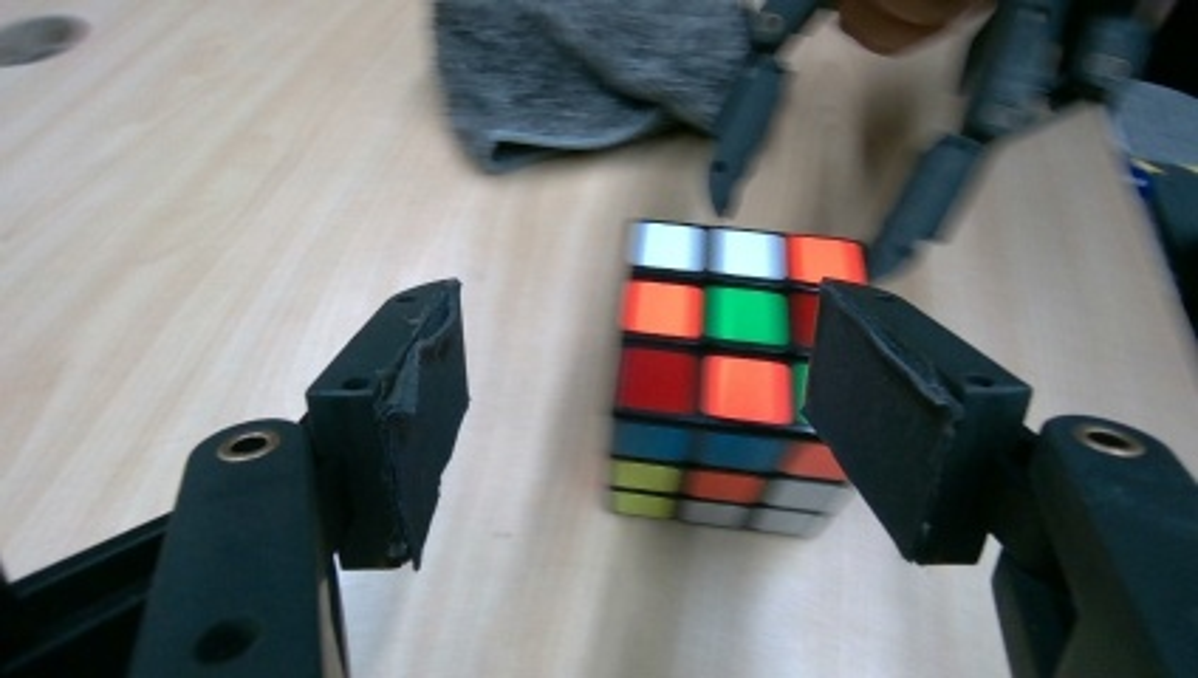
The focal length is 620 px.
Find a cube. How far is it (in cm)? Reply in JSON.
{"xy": [727, 371], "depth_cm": 13.2}
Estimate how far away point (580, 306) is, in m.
0.208
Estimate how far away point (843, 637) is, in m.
0.148
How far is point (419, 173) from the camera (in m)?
0.249
